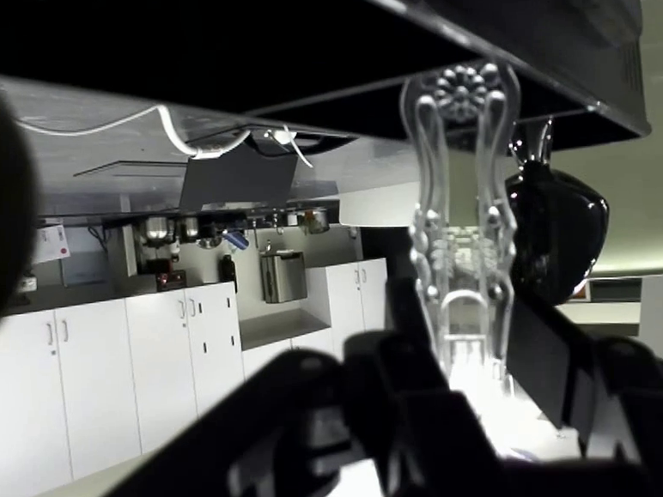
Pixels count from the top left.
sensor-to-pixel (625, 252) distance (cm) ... 35.7
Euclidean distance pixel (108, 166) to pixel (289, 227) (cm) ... 409.3
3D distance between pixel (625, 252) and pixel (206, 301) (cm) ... 386.4
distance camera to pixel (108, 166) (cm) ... 88.0
